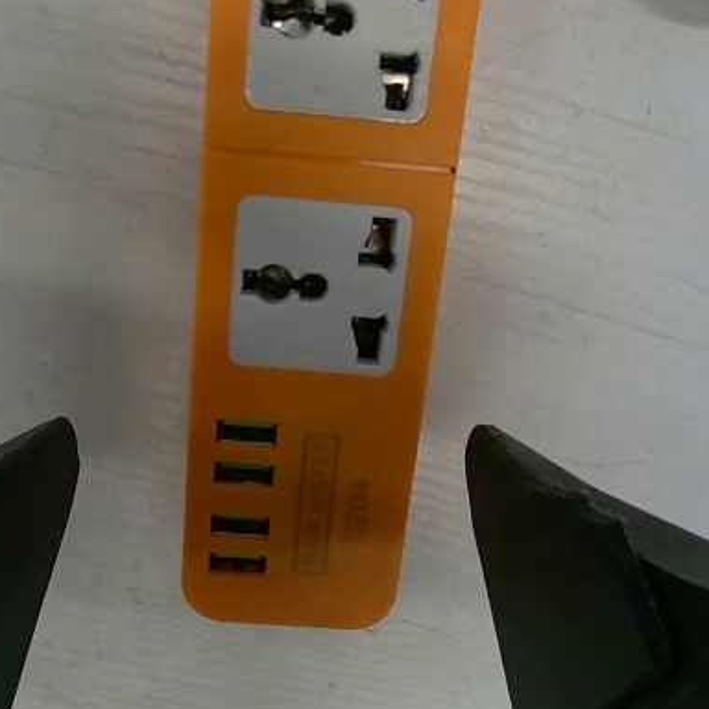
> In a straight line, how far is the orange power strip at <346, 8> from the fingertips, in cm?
8.4 centimetres
